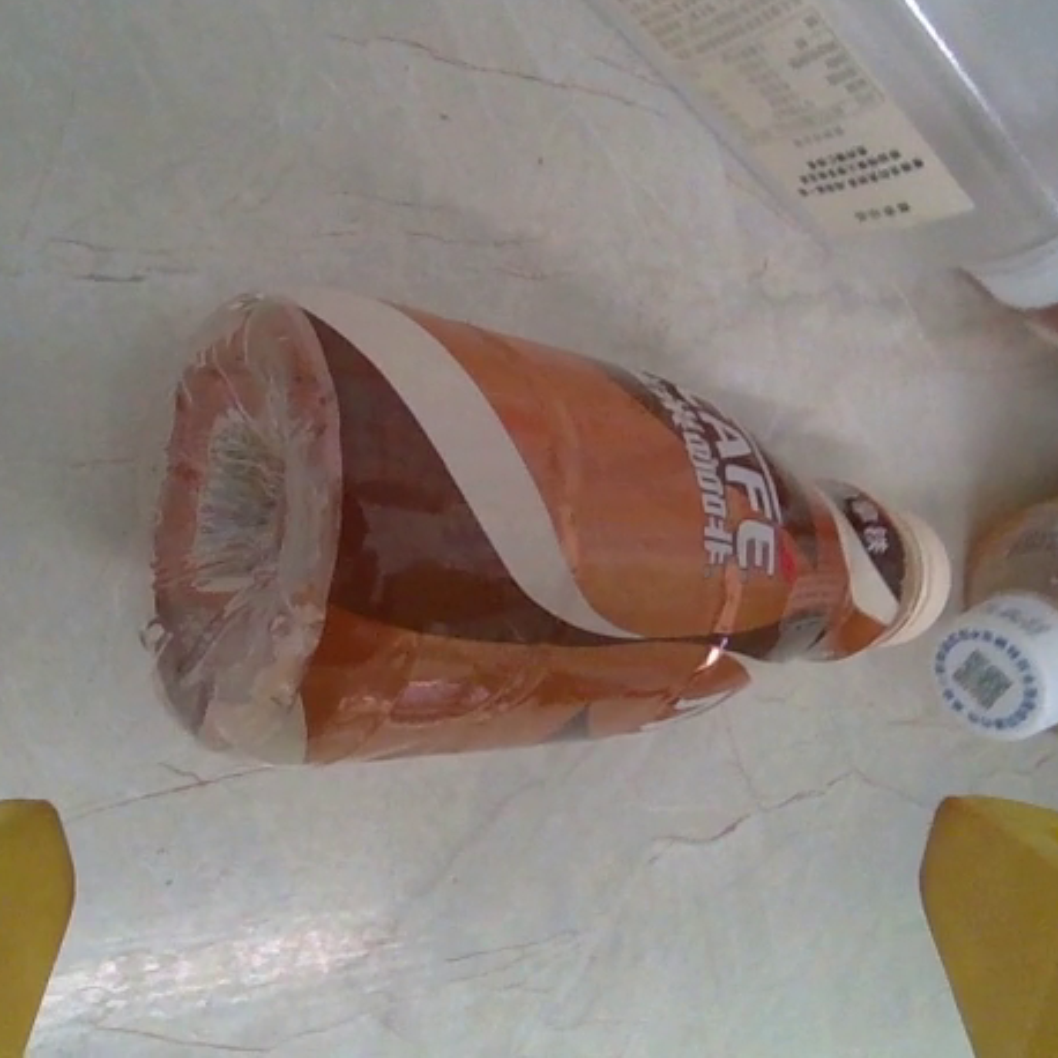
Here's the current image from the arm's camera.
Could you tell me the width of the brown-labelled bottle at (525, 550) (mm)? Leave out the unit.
50
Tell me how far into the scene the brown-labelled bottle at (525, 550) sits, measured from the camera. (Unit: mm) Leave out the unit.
98
